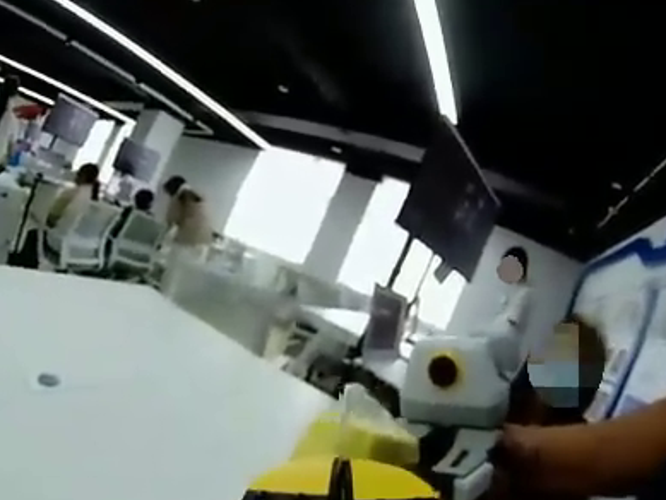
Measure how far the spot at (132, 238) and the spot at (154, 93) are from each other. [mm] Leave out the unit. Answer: 3477
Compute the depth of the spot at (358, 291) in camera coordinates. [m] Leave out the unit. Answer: 4.890
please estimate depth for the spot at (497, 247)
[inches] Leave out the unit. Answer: 177.3
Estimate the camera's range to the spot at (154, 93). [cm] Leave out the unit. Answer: 505.4
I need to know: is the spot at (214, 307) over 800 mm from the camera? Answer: yes
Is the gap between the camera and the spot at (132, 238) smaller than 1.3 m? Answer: no
